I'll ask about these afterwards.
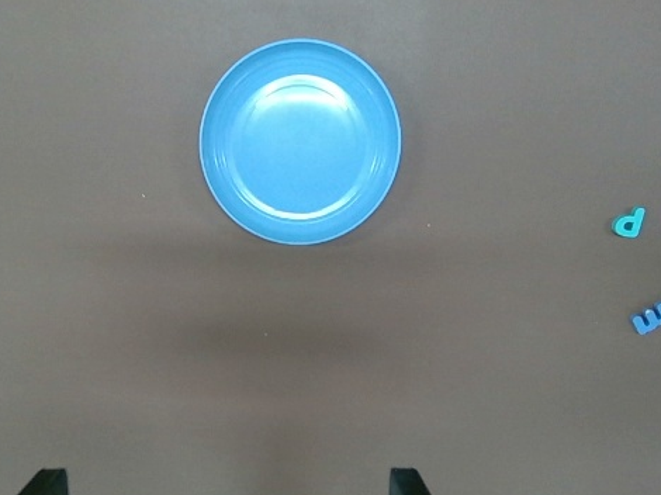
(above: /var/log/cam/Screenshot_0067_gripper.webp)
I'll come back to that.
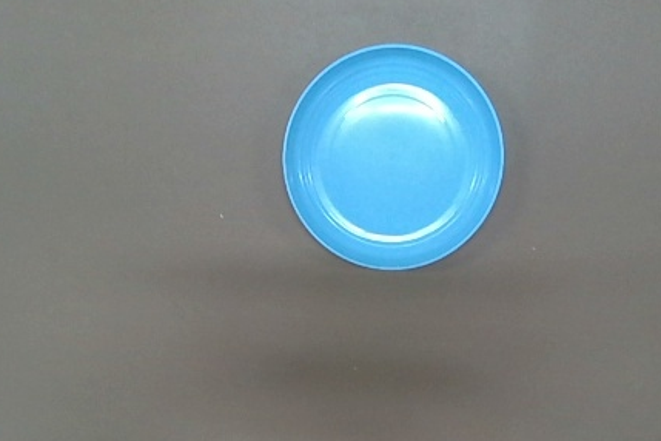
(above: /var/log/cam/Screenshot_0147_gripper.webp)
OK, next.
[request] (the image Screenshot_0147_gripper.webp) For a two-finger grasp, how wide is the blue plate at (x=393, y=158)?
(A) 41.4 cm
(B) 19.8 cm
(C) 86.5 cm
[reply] (B) 19.8 cm
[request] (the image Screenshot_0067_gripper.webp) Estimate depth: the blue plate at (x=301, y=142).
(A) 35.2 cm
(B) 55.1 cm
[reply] (B) 55.1 cm
